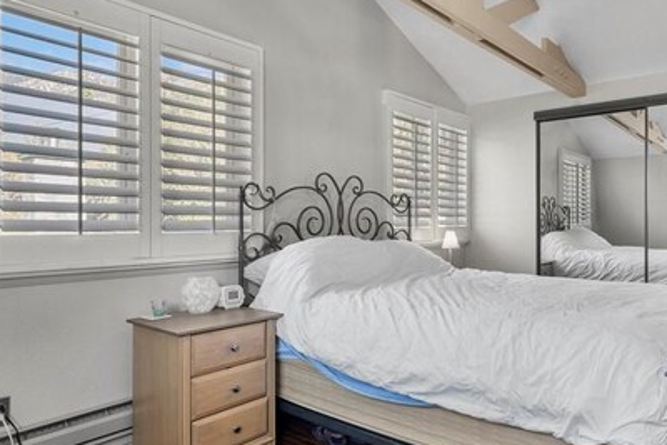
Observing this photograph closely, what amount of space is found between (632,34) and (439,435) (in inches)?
132

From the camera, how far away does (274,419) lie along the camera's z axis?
2507 mm

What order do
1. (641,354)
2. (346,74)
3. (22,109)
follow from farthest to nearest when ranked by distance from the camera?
1. (346,74)
2. (22,109)
3. (641,354)

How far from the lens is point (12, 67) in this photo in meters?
2.29

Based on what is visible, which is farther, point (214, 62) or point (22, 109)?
point (214, 62)

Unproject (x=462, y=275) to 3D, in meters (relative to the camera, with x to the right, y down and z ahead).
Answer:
(0.86, 0.35, 3.18)

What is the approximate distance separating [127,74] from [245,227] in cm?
105

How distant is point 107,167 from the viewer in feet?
8.53

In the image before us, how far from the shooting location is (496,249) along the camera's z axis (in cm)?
486

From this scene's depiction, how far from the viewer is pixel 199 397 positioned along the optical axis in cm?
224

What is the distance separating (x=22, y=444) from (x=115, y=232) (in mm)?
988

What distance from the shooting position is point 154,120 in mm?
2711

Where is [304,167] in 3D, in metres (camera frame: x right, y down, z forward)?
(-0.19, -0.39, 3.55)

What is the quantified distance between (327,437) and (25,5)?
246 cm

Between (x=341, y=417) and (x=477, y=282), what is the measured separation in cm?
113

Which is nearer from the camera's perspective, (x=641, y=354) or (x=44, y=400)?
(x=641, y=354)

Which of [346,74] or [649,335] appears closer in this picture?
[649,335]

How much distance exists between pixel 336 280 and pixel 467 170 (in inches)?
112

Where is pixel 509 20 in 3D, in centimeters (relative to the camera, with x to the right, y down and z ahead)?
(127, -145, 342)

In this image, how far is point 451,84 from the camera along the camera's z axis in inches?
192

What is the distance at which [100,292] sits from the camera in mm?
2576

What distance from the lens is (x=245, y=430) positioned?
2.41 meters

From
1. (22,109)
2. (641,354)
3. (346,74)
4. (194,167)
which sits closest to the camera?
(641,354)
